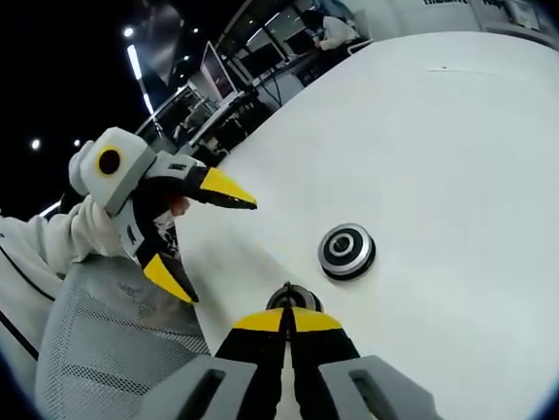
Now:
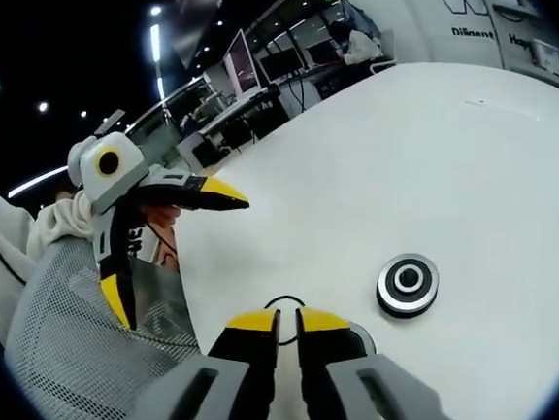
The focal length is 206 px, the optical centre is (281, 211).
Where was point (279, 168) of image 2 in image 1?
[257, 166]
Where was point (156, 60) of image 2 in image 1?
[138, 78]
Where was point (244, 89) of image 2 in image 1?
[223, 96]
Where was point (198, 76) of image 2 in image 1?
[183, 85]
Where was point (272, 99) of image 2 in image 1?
[251, 100]
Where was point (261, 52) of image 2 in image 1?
[241, 52]
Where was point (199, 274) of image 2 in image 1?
[197, 267]
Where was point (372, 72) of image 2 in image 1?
[349, 54]
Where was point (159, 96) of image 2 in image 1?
[148, 111]
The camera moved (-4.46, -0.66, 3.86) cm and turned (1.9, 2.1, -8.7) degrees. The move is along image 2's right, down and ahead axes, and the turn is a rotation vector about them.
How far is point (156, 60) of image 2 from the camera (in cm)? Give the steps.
Same point in image 1: (138, 78)
Lens distortion: too large to triangulate
Depth ≈ 247.4 cm
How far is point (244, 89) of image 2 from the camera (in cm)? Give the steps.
Same point in image 1: (223, 96)
Lens distortion: too large to triangulate
Depth ≈ 69.6 cm
